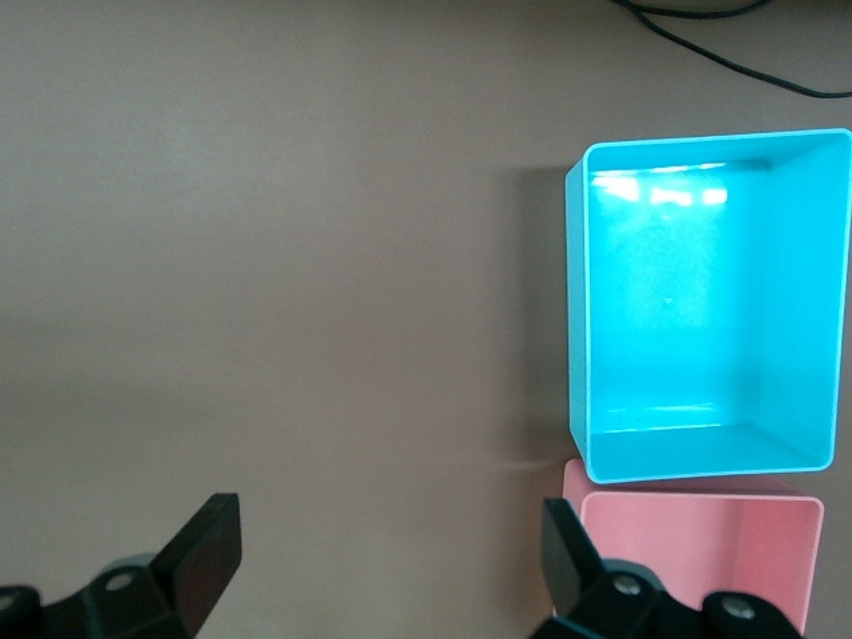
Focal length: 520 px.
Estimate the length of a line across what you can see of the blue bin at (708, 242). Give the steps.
Actual size: about 32.0 cm
Edges: (708, 137), (714, 475)
Size in pixels = sqrt((714 - 708)^2 + (475 - 137)^2) = 338 px
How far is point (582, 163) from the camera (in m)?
0.461
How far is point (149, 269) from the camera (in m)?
0.564
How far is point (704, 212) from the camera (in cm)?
55.9
